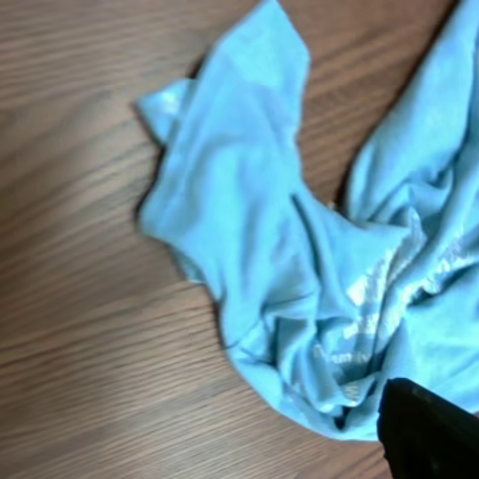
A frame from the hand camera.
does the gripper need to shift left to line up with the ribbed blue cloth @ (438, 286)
No
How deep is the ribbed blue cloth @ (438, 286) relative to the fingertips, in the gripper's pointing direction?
About 7.2 inches
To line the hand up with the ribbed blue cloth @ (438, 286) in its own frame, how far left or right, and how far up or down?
Right by 6.9 inches, then down by 3.5 inches
